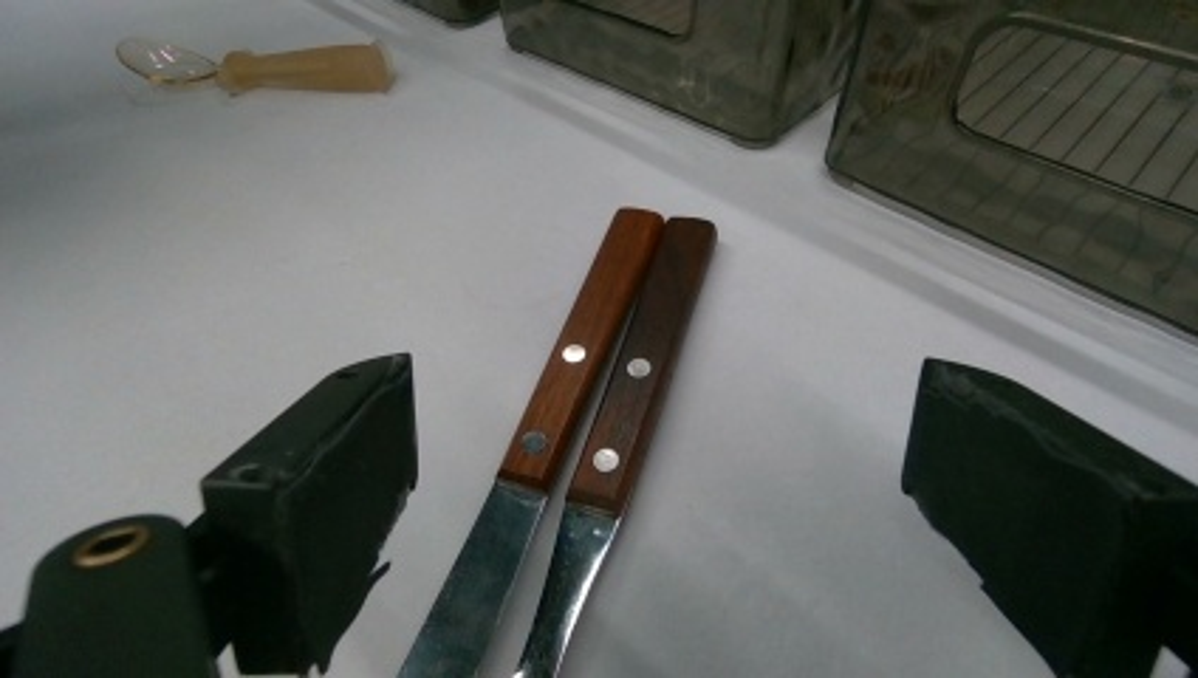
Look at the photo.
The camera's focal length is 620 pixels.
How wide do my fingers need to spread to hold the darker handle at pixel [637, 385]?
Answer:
Around 0.5 in.
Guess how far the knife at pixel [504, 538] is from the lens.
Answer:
Around 5.1 in.
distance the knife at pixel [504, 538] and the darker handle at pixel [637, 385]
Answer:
Around 1.8 in.
